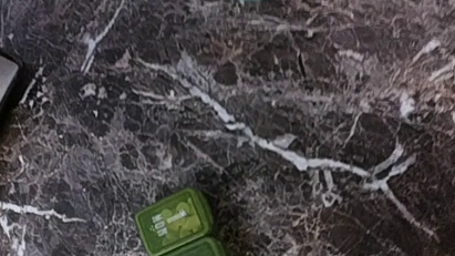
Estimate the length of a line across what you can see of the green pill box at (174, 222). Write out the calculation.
True size: about 2.7 cm
Opposite edges: (164, 198), (184, 243)
Apparent size = sqrt((184 - 164)^2 + (243 - 198)^2) = 49 px
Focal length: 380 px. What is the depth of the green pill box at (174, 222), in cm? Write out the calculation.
Depth = focal length * true size / apparent size = 380 * 2.7 / 49 = 20.9 cm
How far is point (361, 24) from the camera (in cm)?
23.2
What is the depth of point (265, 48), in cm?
24.4
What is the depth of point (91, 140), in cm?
25.8
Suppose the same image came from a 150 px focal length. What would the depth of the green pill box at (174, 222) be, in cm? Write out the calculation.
Depth = focal length * true size / apparent size = 150 * 2.7 / 49 = 8.3 cm
